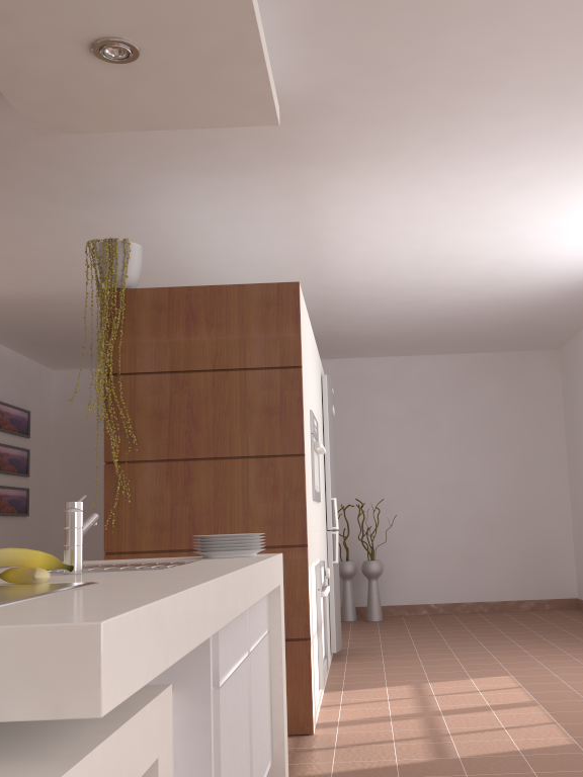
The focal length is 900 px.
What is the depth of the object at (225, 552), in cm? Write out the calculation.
Endpoints: (195, 550), (262, 550)
Real span ≈ 21.9 cm
Span in pixels = 262 − 195 = 67 px
Distance = focal length × real span / span in pixels = 900 × 21.9 / 67 = 294.2 cm
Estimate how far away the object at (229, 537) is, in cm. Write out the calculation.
Endpoints: (193, 536), (264, 536)
Real span ≈ 23.2 cm
Span in pixels = 264 − 193 = 71 px
Distance = focal length × real span / span in pixels = 900 × 23.2 / 71 = 294.1 cm
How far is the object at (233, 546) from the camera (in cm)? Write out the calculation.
Endpoints: (194, 546), (265, 545)
Real span ≈ 23.0 cm
Span in pixels = √((265 − 194)² + (546 − 545)²) = 71 px
Distance = focal length × real span / span in pixels = 900 × 23.0 / 71 = 291.5 cm
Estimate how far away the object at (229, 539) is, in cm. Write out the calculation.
Endpoints: (193, 538), (265, 538)
Real span ≈ 23.2 cm
Span in pixels = 265 − 193 = 72 px
Distance = focal length × real span / span in pixels = 900 × 23.2 / 72 = 290.0 cm
